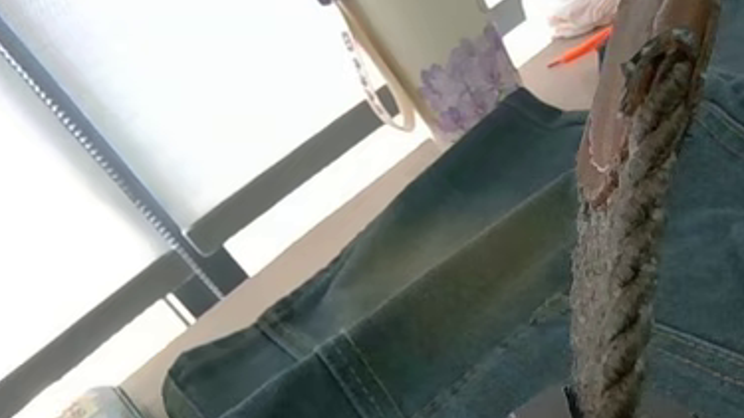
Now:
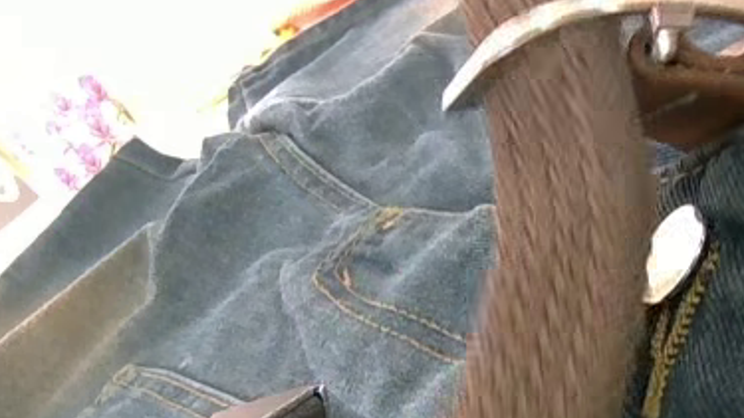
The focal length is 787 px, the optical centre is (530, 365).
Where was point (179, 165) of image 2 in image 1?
[560, 115]
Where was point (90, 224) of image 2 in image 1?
[480, 161]
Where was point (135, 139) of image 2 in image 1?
[521, 88]
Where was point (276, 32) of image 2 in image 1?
out of view
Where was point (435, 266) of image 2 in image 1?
out of view
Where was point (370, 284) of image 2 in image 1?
out of view
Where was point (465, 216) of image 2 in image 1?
out of view
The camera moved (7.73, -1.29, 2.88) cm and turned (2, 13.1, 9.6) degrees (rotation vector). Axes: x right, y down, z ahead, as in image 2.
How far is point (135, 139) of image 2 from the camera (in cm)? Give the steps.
In image 1: (521, 88)
Lens distortion: small
With the camera's turn undone = (521, 88) rotated by (-2, -13.1, -9.6) degrees = (294, 130)
Parallax in x = 294 - 135 = 159 px
Pixels from centre = 294 - 530 = -236 px
Depth = (focal length * move right - pixels from centre * move ahead) / parallax = (787 * 7.73 - (-236) * 2.88) / 159 = (6083.51 - (-679.68)) / 159 = 6763.19 / 159 = 42.5 cm
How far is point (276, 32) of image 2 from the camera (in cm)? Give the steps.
In image 1: out of view, so can't triangulate
Estimated depth ≈ 52.6 cm
